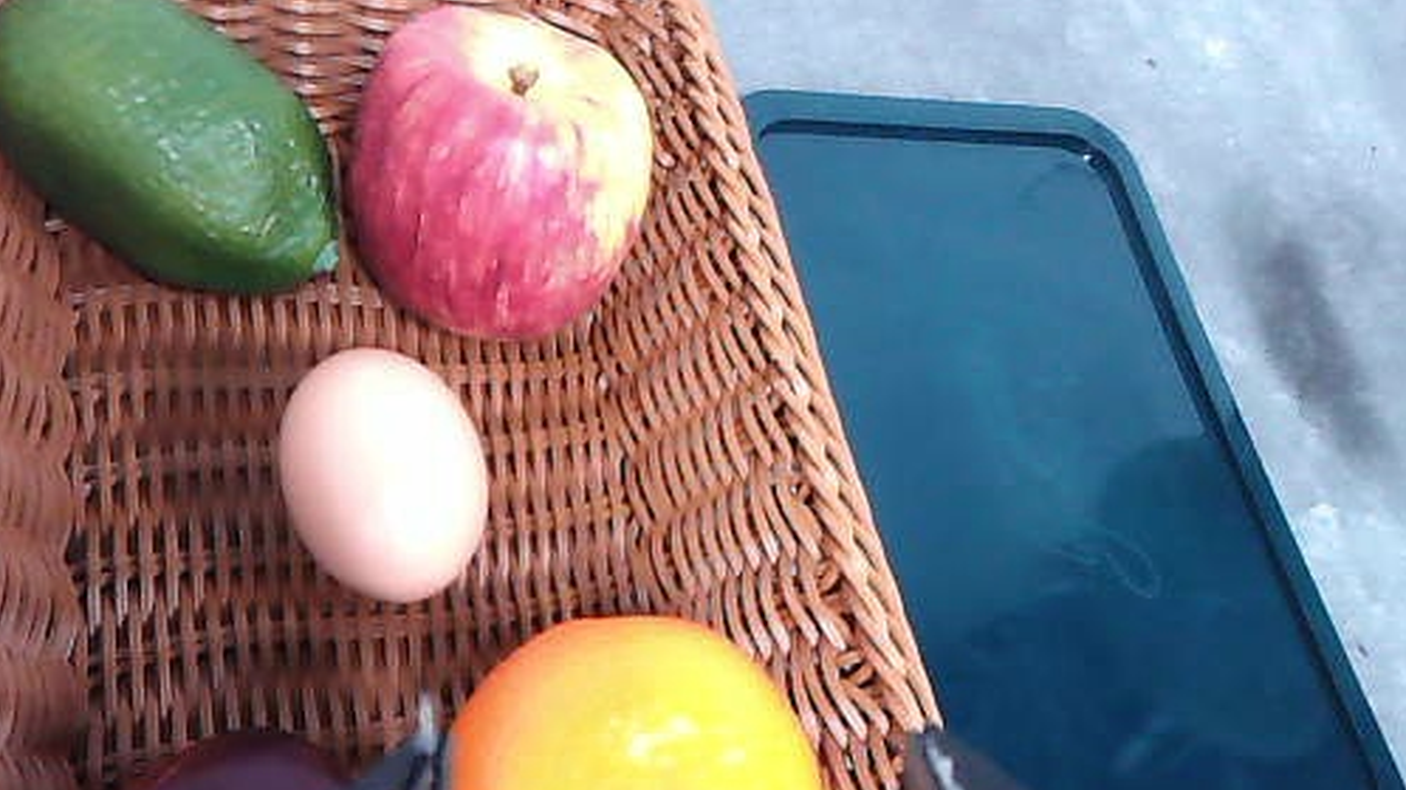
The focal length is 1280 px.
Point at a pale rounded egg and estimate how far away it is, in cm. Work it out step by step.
Pixel: (382, 461)
Endpoints: (382, 351), (382, 599)
Size in pixels = 599 - 351 = 248 px
True size ≈ 5.6 cm
Distance from the camera = focal length * true size / size in pixels = 1280 * 5.6 / 248 = 28.9 cm
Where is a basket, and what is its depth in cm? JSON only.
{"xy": [80, 591], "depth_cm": 27.2}
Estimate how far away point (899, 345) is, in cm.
39.6
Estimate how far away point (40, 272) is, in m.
0.294
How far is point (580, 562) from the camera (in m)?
0.319
